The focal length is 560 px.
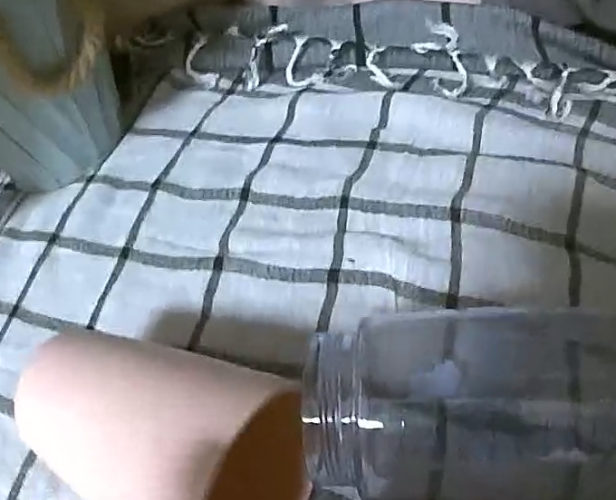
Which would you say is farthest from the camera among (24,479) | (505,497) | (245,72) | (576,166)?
(245,72)

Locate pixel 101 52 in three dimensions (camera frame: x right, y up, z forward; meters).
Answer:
(-0.127, 0.128, 0.318)

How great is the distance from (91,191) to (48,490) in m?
0.199

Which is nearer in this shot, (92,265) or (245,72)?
(92,265)

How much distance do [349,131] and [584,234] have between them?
153 mm

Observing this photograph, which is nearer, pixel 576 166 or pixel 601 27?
pixel 576 166

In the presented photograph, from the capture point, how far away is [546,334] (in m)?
0.160

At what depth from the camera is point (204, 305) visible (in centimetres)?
27.0

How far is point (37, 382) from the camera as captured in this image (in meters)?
0.189

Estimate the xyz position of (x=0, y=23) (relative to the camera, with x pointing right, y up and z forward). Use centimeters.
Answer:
(-16.3, 13.1, 25.2)

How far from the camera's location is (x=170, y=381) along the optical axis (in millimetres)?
168

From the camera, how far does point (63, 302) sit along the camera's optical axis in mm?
288

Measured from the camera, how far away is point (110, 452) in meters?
0.160

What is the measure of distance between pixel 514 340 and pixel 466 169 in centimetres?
16.2

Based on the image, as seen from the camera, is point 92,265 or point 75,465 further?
point 92,265

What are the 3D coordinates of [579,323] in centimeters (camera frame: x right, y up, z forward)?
(8.6, -2.1, 16.1)

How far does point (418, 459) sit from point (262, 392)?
5.1 centimetres

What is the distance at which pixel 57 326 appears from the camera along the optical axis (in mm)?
278

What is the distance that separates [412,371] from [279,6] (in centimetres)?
32.1

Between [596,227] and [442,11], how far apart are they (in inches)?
7.27

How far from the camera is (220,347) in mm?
252

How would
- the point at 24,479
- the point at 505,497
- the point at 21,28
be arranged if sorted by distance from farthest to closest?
the point at 21,28, the point at 24,479, the point at 505,497

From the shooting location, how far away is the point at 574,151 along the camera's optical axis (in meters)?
0.301
